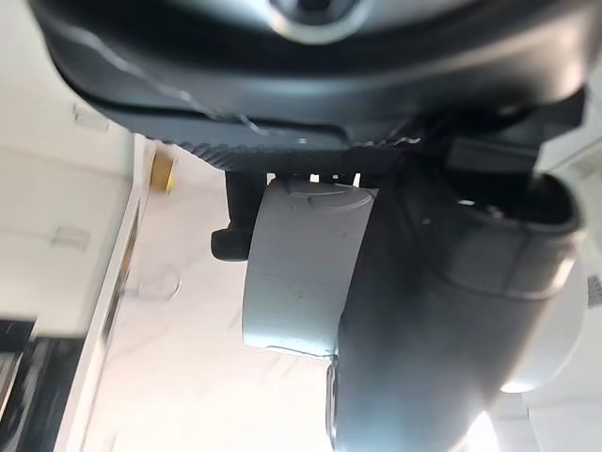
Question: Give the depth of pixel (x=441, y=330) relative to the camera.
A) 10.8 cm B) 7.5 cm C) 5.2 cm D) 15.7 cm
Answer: C

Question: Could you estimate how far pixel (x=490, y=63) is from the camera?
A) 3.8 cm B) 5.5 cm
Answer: A

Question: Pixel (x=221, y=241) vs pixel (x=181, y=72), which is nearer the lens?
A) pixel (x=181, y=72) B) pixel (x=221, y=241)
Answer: A

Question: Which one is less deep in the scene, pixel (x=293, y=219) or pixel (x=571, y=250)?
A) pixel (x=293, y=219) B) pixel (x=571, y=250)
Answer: B

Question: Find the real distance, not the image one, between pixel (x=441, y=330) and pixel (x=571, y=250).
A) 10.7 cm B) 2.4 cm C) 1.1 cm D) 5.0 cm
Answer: B

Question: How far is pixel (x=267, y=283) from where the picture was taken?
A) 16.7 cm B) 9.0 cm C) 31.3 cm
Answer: B

